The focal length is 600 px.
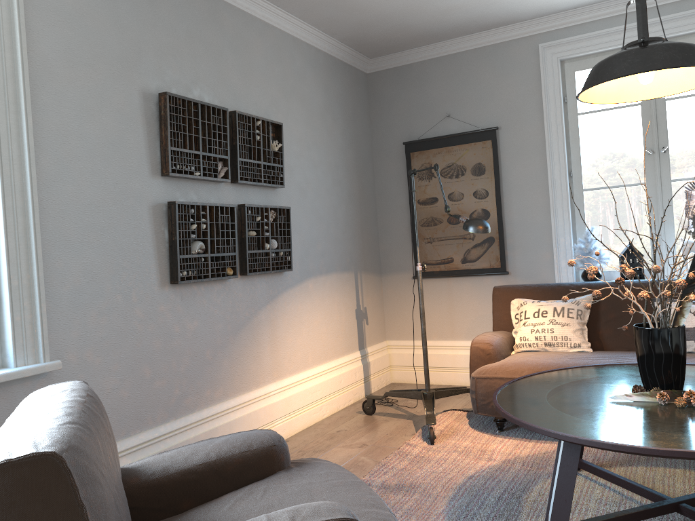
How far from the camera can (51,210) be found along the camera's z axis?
2.47 m

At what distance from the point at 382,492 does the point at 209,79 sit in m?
2.36

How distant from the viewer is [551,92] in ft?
14.5

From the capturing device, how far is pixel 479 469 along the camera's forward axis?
2.94 meters

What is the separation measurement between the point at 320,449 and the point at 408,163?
2485 millimetres

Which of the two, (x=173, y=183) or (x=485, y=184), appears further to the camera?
(x=485, y=184)

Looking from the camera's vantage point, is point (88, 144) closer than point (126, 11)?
Yes

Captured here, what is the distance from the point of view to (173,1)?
3165mm

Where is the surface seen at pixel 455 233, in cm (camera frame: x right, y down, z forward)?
(86, -19, 480)

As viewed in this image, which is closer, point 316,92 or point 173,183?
point 173,183

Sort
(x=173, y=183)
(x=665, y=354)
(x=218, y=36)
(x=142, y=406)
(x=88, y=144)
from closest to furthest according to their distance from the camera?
(x=665, y=354), (x=88, y=144), (x=142, y=406), (x=173, y=183), (x=218, y=36)

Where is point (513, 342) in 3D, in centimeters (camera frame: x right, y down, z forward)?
(107, 56, 390)

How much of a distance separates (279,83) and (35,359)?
238 centimetres

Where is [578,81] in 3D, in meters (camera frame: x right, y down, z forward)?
(1.69, -1.28, 4.39)

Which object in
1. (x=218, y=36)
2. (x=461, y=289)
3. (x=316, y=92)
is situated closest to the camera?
(x=218, y=36)

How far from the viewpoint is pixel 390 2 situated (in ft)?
12.9

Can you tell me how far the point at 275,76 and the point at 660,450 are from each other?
3137 mm

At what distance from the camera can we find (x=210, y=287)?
3275mm

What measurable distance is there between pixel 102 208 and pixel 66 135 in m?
0.34

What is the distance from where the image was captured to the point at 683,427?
6.29ft

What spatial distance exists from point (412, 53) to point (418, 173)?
38.4 inches

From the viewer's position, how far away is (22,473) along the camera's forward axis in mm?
1094

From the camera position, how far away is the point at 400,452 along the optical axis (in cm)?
320
